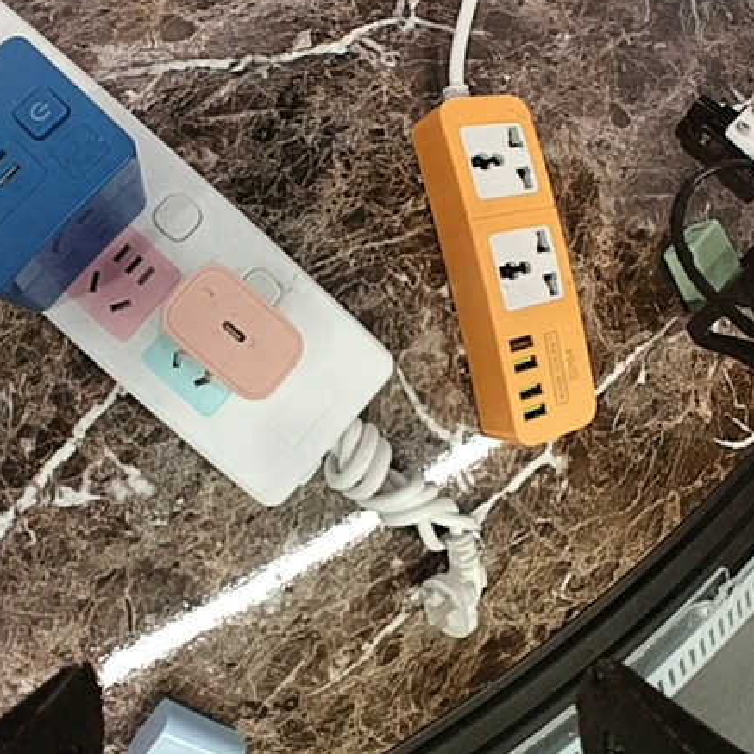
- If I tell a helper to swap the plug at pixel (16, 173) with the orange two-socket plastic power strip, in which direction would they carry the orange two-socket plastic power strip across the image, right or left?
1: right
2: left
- 2: left
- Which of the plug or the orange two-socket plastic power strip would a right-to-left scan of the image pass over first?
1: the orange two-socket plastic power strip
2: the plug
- 1: the orange two-socket plastic power strip
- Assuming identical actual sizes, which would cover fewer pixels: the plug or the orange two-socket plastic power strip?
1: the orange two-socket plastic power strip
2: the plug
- 1: the orange two-socket plastic power strip
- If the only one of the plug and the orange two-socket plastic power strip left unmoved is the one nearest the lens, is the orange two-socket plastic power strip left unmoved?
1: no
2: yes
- 1: no
